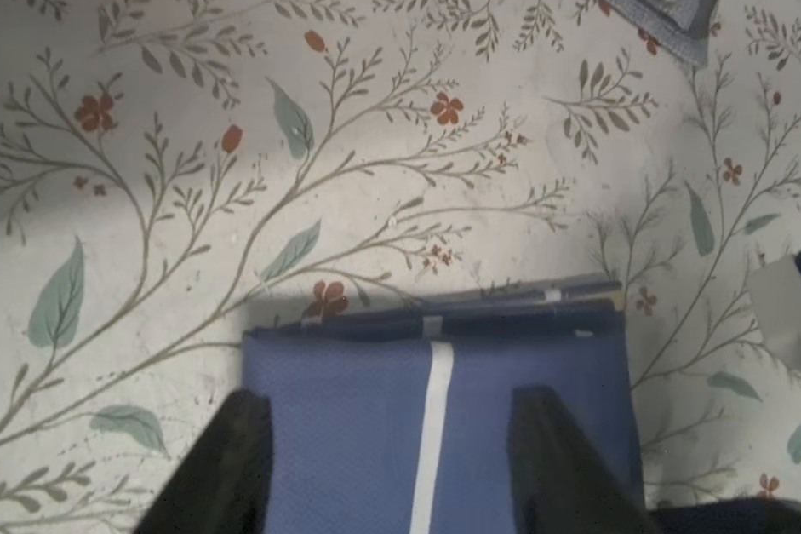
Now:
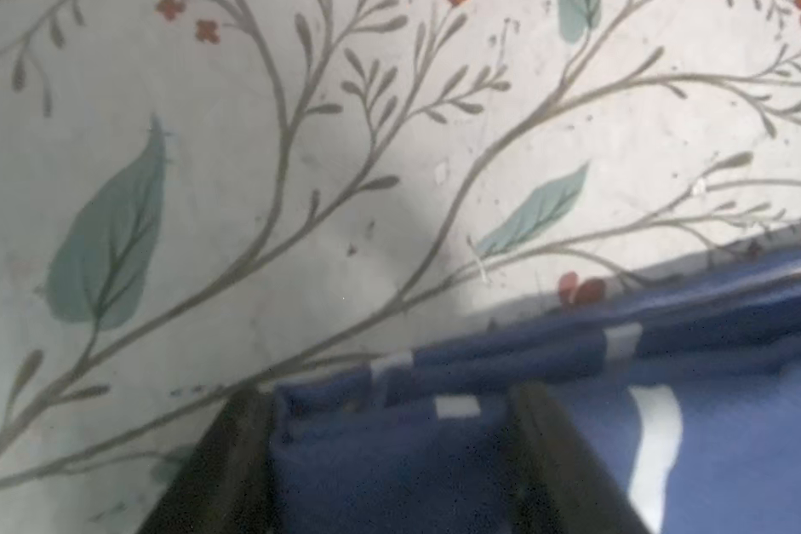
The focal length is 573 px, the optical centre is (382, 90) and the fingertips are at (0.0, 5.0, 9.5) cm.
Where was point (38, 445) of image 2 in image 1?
[28, 415]
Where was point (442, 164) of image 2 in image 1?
[234, 234]
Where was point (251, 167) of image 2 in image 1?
[129, 253]
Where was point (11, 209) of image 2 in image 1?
[8, 293]
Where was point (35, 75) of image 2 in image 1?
[16, 226]
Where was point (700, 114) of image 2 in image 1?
[384, 182]
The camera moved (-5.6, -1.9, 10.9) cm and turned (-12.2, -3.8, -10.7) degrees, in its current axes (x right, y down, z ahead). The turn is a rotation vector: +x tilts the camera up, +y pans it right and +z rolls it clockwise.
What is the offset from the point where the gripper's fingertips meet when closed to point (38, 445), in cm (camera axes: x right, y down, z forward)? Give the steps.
In image 1: (28, 415)
Lens distortion: small
Without the rotation = (28, 415) rotated by (12.2, 3.8, 10.7) degrees = (66, 203)
Parallax in y = 203 − 445 = -242 px
Pixels from centre = 203 − 90 = 113 px
Depth = (focal length × move down − pixels from centre × move ahead) / parallax = (573 × (-1.9) − 113 × 10.9) / (-242) = (-1088.7 − 1231.7) / (-242) = -2320.4 / (-242) = 9.6 cm
Right of the camera ≈ -5.8 cm
Down from the camera ≈ 5.6 cm
Offset = (right, down, depth) − fingertips = (-5.8, 5.6, 9.6) − (0.0, 5.0, 9.5) = (-5.8, 0.6, 0.1) cm
Is that point where the fingertips would close? no
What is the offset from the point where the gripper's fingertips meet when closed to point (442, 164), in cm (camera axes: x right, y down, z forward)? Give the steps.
In image 1: (234, 234)
Lens distortion: small
Without the rotation = (234, 234) rotated by (12.2, 3.8, 10.7) degrees = (265, 83)
Parallax in x = 265 − 442 = -177 px
Pixels from centre = 265 − 382 = -117 px
Depth = (focal length × move right − pixels from centre × move ahead) / parallax = (573 × (-5.6) − (-117) × 10.9) / (-177) = (-3208.8 − (-1275.3)) / (-177) = -1933.5 / (-177) = 10.9 cm
Right of the camera = (x − centre x) × depth / focal length = (442 − 382) × 10.9 / 573 = 1.1 cm
Down from the camera = (y − centre y) × depth / focal length = (164 − 90) × 10.9 / 573 = 1.4 cm
Offset = (right, down, depth) − fingertips = (1.1, 1.4, 10.9) − (0.0, 5.0, 9.5) = (1.1, -3.6, 1.4) cm
Is that point where the fingertips would close? no
